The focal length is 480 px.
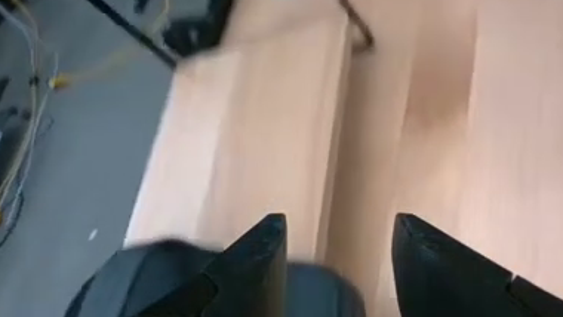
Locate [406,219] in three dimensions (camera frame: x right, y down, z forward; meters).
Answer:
(0.026, 0.013, 0.100)

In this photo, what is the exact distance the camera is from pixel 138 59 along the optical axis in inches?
110.26

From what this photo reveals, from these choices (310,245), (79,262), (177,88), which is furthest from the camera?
(79,262)

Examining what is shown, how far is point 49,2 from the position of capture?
4.244 m

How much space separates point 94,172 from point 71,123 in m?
0.580

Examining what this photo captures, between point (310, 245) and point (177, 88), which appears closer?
point (310, 245)

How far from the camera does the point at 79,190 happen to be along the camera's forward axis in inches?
100.02

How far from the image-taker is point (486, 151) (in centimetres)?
30.2

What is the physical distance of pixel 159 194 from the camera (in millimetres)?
418

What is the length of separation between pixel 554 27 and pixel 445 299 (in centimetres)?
30.4

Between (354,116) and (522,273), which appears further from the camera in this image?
(354,116)

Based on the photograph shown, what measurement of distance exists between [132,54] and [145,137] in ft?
2.428

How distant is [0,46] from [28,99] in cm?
140.2

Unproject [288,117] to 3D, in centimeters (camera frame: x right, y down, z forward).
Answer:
(0.5, -3.1, 36.3)

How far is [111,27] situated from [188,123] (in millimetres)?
3105

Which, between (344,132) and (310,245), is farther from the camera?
(344,132)

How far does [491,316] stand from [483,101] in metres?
0.287

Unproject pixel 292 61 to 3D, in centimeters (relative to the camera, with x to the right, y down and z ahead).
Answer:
(0.9, -7.8, 38.7)

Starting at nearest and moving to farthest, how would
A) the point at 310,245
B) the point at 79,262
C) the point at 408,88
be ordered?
the point at 310,245, the point at 408,88, the point at 79,262

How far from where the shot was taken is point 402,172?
333mm

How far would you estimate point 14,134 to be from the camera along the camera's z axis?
341.1cm

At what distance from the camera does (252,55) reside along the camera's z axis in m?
0.421

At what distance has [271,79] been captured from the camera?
392mm
